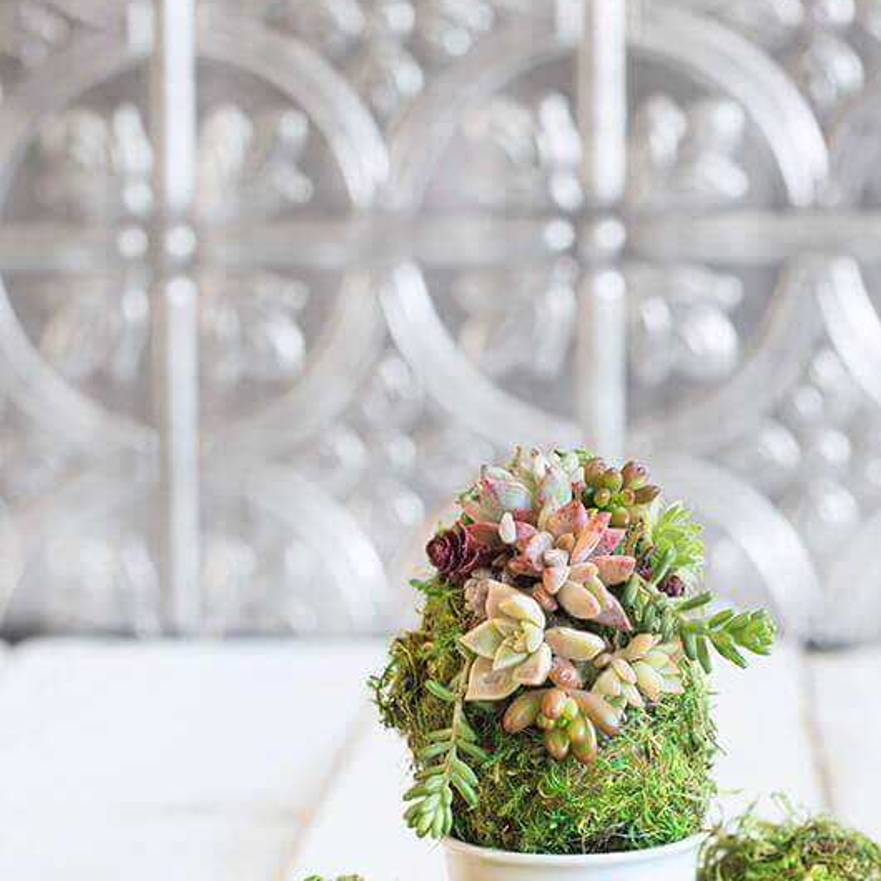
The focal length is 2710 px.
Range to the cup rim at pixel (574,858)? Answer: 55.4 cm
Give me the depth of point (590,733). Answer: 54.2 cm
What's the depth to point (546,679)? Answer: 54.4 cm
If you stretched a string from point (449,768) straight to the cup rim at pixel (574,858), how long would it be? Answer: 3.2 cm
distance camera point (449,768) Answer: 54.6 cm
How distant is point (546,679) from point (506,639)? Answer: 1.2 cm
